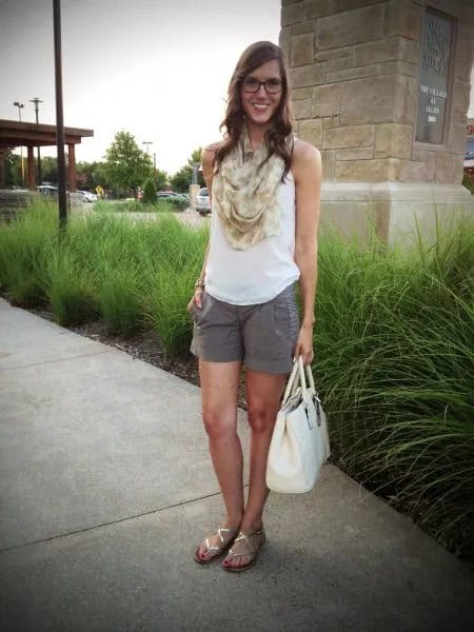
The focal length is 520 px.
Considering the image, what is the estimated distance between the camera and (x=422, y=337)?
97.7 inches

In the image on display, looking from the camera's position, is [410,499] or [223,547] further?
[410,499]

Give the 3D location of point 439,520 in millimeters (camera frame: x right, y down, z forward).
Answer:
(864, 873, 2195)

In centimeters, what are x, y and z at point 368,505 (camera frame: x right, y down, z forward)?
(59, 86, 233)

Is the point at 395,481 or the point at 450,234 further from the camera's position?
the point at 450,234

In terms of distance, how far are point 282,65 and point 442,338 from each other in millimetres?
1355

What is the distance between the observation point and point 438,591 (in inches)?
72.0

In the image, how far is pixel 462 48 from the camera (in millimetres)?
6680

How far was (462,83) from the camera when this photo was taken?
6832 mm

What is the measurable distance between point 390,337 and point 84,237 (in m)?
5.35

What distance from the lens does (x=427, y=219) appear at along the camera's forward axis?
6.63 metres

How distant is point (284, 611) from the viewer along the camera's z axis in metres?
1.75

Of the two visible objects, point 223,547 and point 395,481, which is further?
point 395,481

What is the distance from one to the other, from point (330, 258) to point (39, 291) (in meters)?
4.19

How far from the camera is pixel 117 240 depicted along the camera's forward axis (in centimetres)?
666

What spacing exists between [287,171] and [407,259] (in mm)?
1660

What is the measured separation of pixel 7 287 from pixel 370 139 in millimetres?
5041

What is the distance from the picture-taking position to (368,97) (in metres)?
6.14

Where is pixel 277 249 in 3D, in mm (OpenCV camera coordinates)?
(147, -242, 1863)

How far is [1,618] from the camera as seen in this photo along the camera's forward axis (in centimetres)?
169

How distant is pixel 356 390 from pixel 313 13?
19.2 ft

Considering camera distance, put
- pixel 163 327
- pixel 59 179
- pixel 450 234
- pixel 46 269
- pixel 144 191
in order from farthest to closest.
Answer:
pixel 144 191 > pixel 59 179 > pixel 46 269 > pixel 163 327 > pixel 450 234

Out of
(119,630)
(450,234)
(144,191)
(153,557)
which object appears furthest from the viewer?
(144,191)
